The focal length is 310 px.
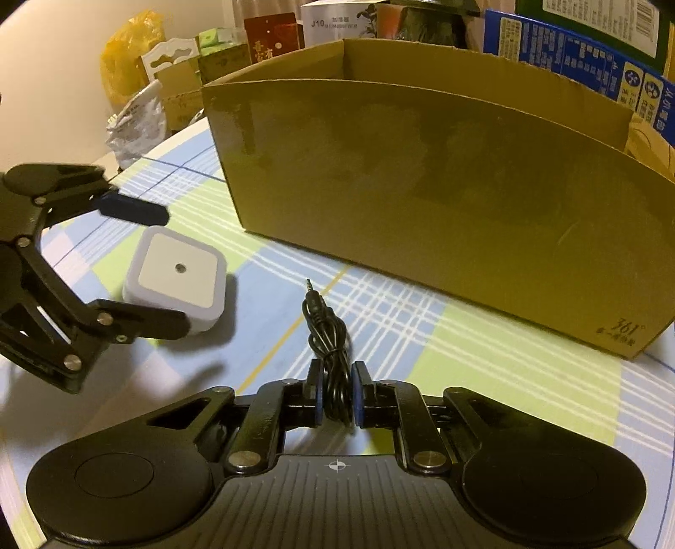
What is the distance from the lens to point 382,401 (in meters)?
0.091

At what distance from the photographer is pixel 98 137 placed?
109.0cm

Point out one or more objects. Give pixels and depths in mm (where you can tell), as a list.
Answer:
- yellow bag (126, 55): 834 mm
- bundled black audio cable (327, 334)
- blue carton (591, 63)

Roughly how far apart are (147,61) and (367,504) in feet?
4.951

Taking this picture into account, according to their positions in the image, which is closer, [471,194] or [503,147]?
[503,147]

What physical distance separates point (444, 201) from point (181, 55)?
4.943ft

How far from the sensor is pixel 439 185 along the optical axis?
0.446ft

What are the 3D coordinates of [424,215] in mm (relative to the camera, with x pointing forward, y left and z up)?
(154, -46, 37)

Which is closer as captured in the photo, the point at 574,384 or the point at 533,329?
the point at 574,384

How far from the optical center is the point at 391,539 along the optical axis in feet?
0.120

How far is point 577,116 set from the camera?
0.661 feet

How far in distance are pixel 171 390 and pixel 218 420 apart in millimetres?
113

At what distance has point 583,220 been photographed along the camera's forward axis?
107 millimetres

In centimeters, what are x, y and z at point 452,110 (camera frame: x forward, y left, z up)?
(10.7, -4.8, 7.2)

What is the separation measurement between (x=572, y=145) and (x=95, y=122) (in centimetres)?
172.3

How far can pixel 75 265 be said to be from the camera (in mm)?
245

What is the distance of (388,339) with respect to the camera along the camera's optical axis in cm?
17.7
